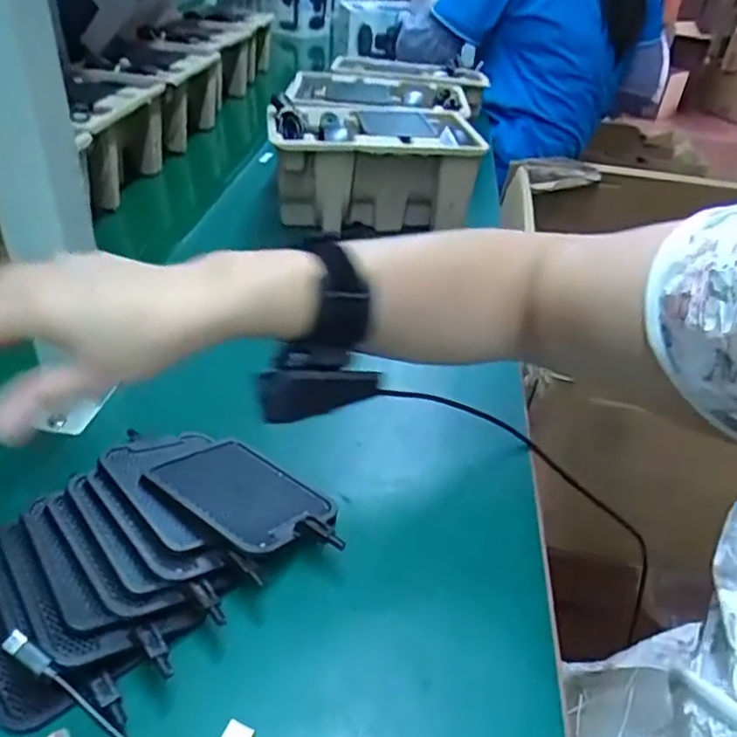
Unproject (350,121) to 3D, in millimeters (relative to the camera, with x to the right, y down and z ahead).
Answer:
(-20, -281, 722)

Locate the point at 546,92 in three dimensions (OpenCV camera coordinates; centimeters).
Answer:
(32.3, -50.1, 115.2)

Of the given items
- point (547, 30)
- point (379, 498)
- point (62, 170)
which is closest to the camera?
point (62, 170)

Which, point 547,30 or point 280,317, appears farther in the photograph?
point 547,30

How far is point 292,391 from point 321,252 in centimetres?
7.4

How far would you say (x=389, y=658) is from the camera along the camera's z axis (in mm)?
326

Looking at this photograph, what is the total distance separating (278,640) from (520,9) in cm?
115.8

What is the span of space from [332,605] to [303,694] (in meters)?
0.05

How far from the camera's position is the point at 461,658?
34.0cm

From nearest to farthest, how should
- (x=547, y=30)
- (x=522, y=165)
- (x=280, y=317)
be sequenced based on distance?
(x=280, y=317)
(x=522, y=165)
(x=547, y=30)

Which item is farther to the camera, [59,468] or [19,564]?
[59,468]

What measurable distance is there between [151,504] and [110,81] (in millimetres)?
663

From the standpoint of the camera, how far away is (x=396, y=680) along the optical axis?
315 millimetres

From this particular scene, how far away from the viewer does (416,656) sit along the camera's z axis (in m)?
0.33

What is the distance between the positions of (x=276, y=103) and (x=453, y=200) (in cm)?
21.9

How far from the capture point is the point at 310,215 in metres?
0.69

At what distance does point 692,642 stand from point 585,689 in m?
0.07

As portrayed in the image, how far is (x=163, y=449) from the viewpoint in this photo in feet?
1.33

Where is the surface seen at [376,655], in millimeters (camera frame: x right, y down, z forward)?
(4, 147, 326)

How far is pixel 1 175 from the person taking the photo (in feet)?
1.17

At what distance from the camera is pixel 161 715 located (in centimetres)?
29.7

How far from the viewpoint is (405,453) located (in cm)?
43.4

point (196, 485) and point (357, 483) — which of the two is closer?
point (196, 485)
